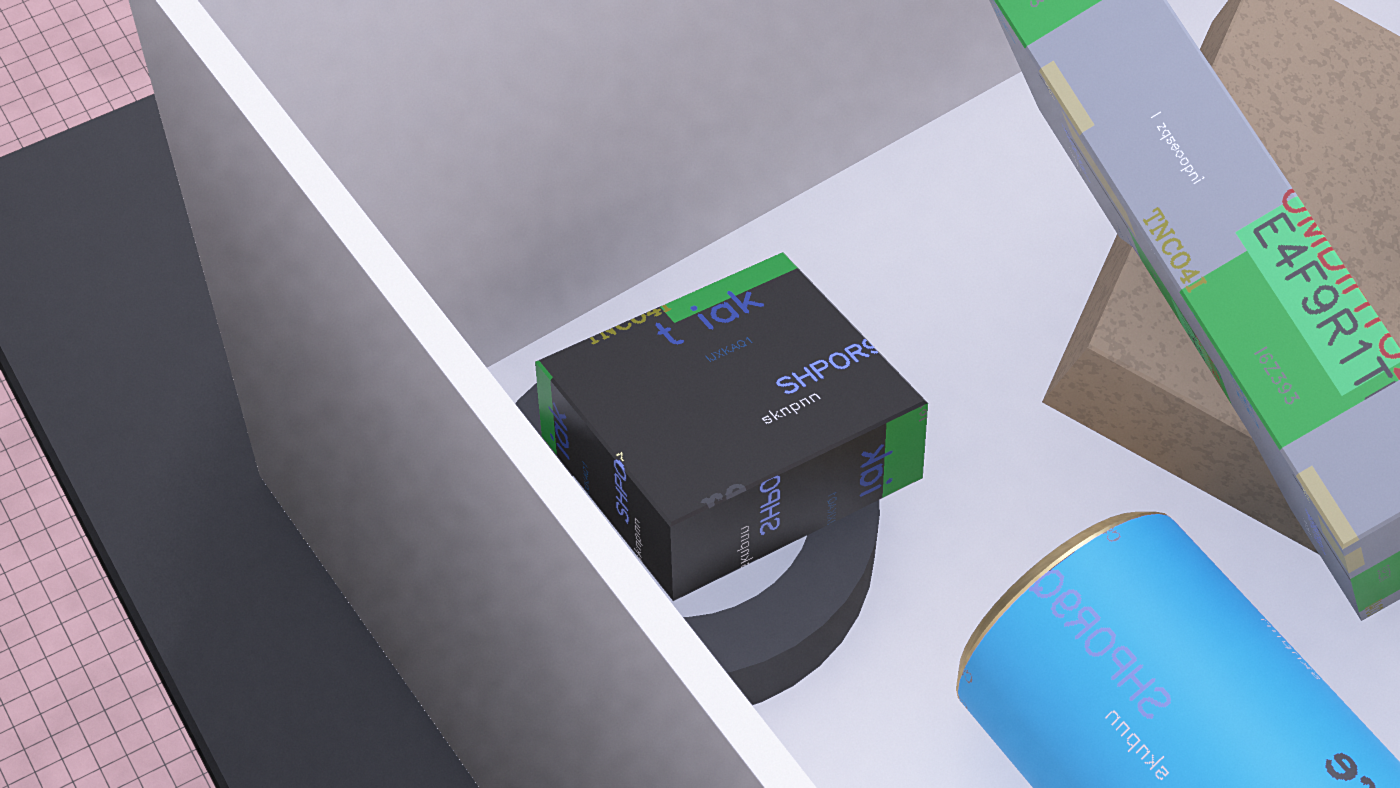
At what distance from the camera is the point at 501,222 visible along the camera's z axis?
69.6cm

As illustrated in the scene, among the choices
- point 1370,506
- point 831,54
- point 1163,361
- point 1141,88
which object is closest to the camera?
point 1370,506

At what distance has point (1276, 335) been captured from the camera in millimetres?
579

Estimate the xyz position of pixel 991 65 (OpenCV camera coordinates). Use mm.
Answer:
(94, -106, 797)

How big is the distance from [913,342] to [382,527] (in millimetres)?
207

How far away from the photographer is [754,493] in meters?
0.643

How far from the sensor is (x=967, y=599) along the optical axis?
0.701 metres

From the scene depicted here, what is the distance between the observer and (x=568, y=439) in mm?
676

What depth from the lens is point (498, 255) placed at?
0.706 metres

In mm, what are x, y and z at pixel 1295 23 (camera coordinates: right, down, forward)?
(171, -107, 713)

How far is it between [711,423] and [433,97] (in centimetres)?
11.2

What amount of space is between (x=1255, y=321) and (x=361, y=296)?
21.2 cm

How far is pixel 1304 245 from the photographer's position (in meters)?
0.582

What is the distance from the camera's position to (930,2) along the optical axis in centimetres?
74.8

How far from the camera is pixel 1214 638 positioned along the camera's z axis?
61.2 cm

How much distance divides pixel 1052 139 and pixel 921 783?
0.232 m

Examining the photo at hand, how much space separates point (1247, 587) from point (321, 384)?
0.277 meters

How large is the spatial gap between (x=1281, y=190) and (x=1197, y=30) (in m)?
0.247

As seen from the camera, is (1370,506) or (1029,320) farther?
(1029,320)

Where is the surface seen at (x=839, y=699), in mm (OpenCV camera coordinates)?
(38, 84, 683)

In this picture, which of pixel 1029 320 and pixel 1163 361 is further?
pixel 1029 320

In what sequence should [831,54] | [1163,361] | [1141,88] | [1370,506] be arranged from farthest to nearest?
1. [831,54]
2. [1163,361]
3. [1141,88]
4. [1370,506]
